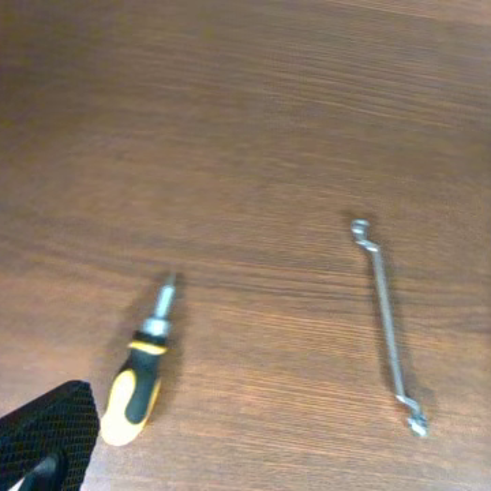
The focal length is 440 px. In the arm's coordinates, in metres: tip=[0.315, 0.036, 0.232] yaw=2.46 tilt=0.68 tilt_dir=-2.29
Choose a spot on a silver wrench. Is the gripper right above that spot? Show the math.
Silver wrench: at (418, 420)
Going straight down, the gripper lands at: (297, 364)
Gap right in the picture: about 0.086 m
Gap up in the picture: about -0.038 m
Picture right, in the arm's axes = (cos(yaw), sin(yaw)) = (cos(2.46), sin(2.46)) = (-0.777, 0.630)
Picture up, in the arm's axes = (-sin(yaw), cos(yaw)) = (-0.630, -0.777)
Move = gap right * picture right + gap up * picture up = 0.086 * (-0.777, 0.630) + (-0.038) * (-0.630, -0.777) = (-0.043, 0.084) m
Goal = tip + move = (0.315, 0.036) + (-0.043, 0.084) = (0.272, 0.120) m
Distance to move = sqrt((-0.043)^2 + 0.084^2) = 0.094 m
Lined up (within 0.02 m)? 0.094 >= 0.02, so no
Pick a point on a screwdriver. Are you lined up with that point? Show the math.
Screwdriver: at (130, 404)
Going straight down, the gripper lands at: (297, 364)
Gap right in the picture: about -0.110 m
Gap up in the picture: about -0.026 m
Picture right, in the arm's axes = (cos(yaw), sin(yaw)) = (cos(2.46), sin(2.46)) = (-0.777, 0.630)
Picture up, in the arm's axes = (-sin(yaw), cos(yaw)) = (-0.630, -0.777)
Move = gap right * picture right + gap up * picture up = -0.110 * (-0.777, 0.630) + (-0.026) * (-0.630, -0.777) = (0.102, -0.049) m
Goal = tip + move = (0.315, 0.036) + (0.102, -0.049) = (0.417, -0.013) m
Distance to move = sqrt(0.102^2 + (-0.049)^2) = 0.113 m
Lined up (within 0.02 m)? 0.113 >= 0.02, so no
